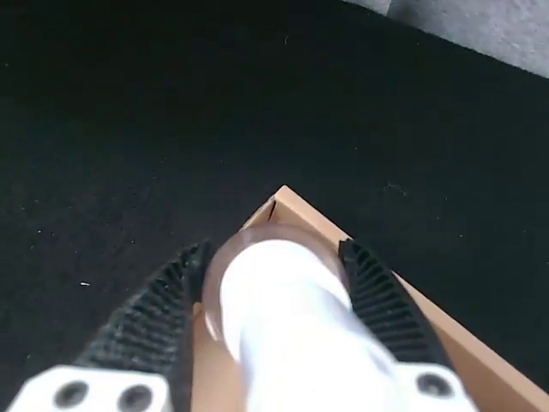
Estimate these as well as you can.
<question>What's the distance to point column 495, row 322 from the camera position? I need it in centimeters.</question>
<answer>18.5 centimeters</answer>
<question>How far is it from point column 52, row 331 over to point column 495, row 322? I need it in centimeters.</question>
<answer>20.5 centimeters</answer>
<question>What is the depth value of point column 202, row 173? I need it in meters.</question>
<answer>0.201 meters</answer>
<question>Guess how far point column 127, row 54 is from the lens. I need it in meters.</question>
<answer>0.220 meters</answer>
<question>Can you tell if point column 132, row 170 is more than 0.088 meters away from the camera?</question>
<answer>yes</answer>
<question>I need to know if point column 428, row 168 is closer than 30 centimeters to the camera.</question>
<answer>yes</answer>
